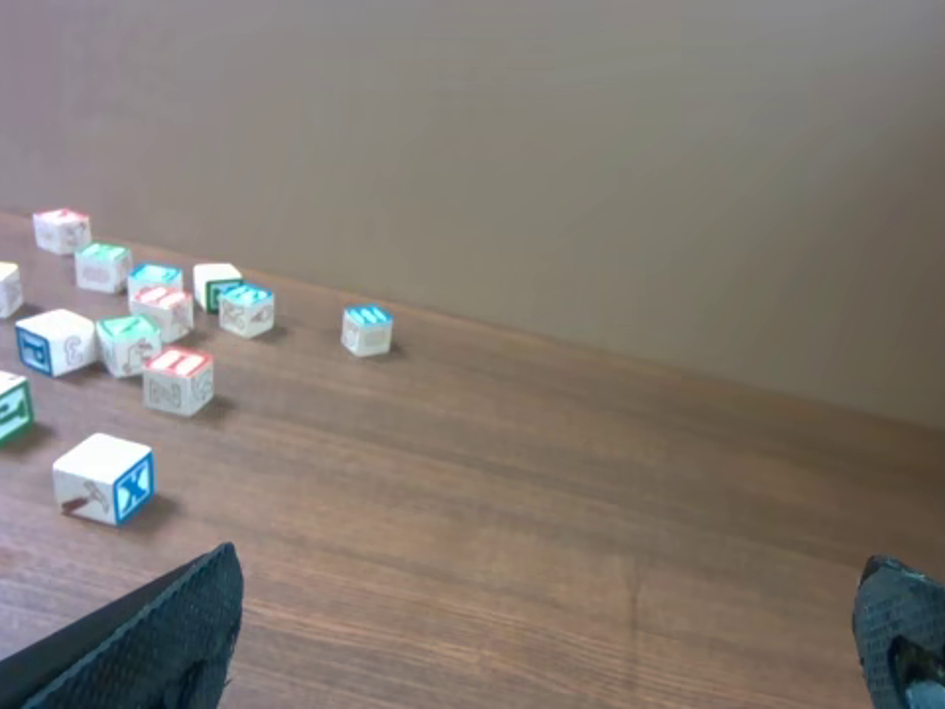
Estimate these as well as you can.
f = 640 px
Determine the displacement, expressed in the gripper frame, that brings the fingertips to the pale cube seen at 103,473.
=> Left 21.5 cm; down 10.7 cm; forward 17.8 cm
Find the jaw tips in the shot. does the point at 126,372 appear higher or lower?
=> Higher
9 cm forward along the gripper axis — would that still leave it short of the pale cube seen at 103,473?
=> Yep
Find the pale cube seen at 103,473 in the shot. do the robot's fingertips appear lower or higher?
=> Lower
